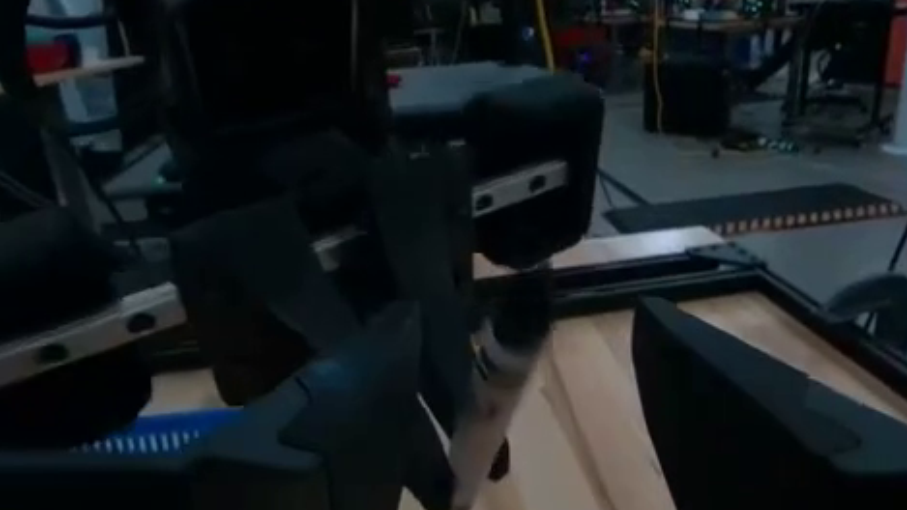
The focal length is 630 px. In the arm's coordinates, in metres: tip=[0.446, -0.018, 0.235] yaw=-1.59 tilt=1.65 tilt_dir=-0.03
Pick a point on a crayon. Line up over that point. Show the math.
Crayon: at (496, 393)
Where the gripper would land: below the picture
Error right in the picture ~ -0.005 m
Error up in the picture ~ 0.018 m
Picture right, in the arm's axes = (cos(yaw), sin(yaw)) = (cos(-1.59), sin(-1.59)) = (-0.019, -1.000)
Picture up, in the arm's axes = (-sin(yaw), cos(yaw)) = (1.000, -0.019)
Move = error right * picture right + error up * picture up = -0.005 * (-0.019, -1.000) + 0.018 * (1.000, -0.019) = (0.018, 0.005) m
Target = tip + move = (0.446, -0.018) + (0.018, 0.005) = (0.464, -0.013) m
Distance to move = sqrt(0.018**2 + 0.005**2) = 0.019 m
Lined up before the move (within 0.02 m)? 0.019 < 0.02, so yes
